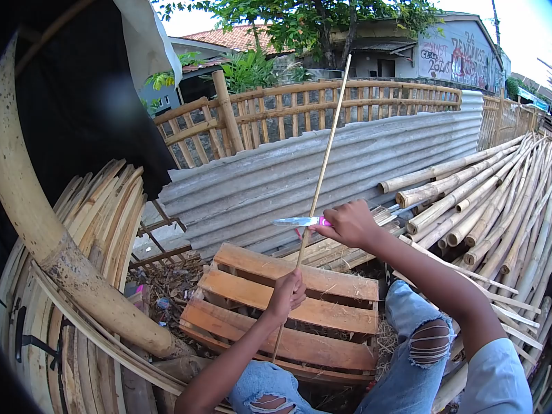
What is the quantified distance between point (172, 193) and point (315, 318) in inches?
30.95

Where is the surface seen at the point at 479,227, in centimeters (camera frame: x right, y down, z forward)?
(102.3, 11.0, 69.1)

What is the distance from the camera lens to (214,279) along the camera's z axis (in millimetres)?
627

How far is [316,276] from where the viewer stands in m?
0.676

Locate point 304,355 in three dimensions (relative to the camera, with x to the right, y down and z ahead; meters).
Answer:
(0.067, 0.398, 0.460)

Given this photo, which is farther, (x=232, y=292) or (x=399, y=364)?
(x=232, y=292)

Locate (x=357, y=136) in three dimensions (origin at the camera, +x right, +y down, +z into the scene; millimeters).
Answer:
(403, -354, 961)

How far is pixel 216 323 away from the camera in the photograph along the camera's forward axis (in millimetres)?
521

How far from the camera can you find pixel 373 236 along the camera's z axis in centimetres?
35.6

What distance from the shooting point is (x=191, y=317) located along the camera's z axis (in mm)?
523

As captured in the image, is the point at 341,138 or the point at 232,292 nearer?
the point at 232,292

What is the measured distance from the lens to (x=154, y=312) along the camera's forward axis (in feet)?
3.431

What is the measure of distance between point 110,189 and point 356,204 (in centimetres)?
86.9

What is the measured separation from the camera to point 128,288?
55.2cm

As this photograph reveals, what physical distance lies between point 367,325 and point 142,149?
1.128 metres

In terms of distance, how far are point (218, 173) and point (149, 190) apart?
17.29 inches

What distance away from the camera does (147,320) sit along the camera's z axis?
0.359 meters

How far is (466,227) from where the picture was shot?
2.394 ft

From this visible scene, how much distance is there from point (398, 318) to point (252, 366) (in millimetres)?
427

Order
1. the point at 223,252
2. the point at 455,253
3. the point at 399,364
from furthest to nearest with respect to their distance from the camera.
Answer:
1. the point at 455,253
2. the point at 223,252
3. the point at 399,364

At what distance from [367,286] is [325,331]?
0.340m

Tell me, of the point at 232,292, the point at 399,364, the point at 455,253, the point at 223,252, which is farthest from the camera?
the point at 455,253

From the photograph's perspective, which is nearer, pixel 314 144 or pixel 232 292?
pixel 232 292
